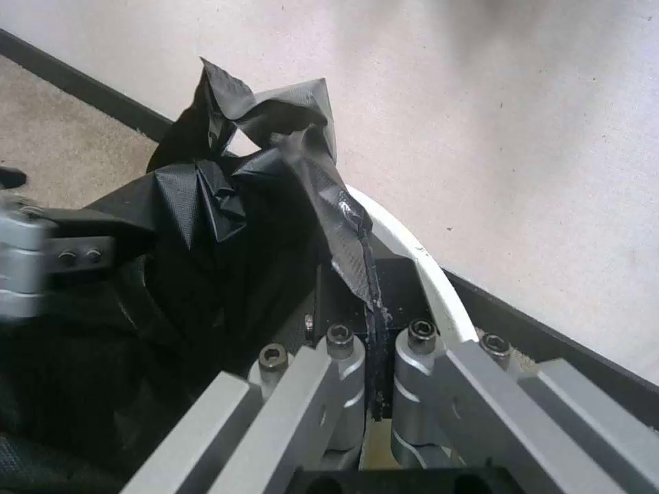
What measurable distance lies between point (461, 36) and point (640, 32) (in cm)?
16.1

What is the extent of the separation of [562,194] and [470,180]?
10.8 centimetres

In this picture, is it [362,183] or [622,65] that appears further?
[362,183]

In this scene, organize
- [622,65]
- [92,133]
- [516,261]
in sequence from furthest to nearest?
[92,133], [516,261], [622,65]

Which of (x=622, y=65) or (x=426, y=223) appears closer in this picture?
(x=622, y=65)

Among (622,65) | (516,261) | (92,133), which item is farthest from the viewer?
(92,133)

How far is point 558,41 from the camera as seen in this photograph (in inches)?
13.55

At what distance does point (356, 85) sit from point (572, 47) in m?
0.247

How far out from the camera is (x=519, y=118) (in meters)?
0.393

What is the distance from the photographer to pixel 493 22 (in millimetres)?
362

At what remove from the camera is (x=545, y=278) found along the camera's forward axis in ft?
1.538

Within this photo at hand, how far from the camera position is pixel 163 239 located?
0.736ft

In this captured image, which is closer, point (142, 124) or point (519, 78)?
point (519, 78)

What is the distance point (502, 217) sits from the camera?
18.00 inches

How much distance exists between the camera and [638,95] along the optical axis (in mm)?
335

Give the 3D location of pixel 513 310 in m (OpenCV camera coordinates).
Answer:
(0.280, 0.074, 0.508)

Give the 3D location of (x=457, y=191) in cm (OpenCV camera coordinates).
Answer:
(18.0, -5.8, 47.0)

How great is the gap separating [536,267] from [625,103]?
0.184 metres

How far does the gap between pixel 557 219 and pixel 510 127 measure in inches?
4.49

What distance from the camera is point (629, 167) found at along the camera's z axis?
1.202 ft

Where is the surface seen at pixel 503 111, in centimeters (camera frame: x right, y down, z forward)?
(20.8, -12.2, 39.7)

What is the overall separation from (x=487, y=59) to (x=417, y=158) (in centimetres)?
13.0

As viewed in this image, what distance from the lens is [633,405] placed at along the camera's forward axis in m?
0.475
